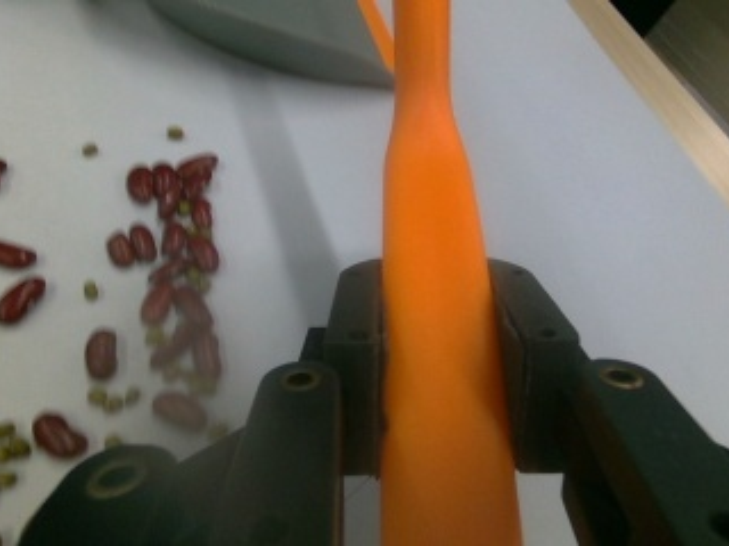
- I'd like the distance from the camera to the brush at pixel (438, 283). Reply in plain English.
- Its depth is about 8.5 centimeters.
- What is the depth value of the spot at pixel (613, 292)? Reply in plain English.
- The camera is 21.1 centimeters from the spot at pixel (613, 292).
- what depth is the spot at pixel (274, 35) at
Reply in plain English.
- Looks like 22.0 centimeters.
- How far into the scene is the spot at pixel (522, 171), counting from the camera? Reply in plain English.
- Close to 24.3 centimeters.
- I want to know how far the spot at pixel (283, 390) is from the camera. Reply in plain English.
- Approximately 6.8 centimeters.
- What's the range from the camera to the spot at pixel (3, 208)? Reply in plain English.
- I'd say 16.8 centimeters.
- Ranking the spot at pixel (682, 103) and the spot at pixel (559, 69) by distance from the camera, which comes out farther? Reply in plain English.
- The more distant is the spot at pixel (682, 103).
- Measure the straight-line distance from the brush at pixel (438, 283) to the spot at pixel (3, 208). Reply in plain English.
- 15.7 centimeters
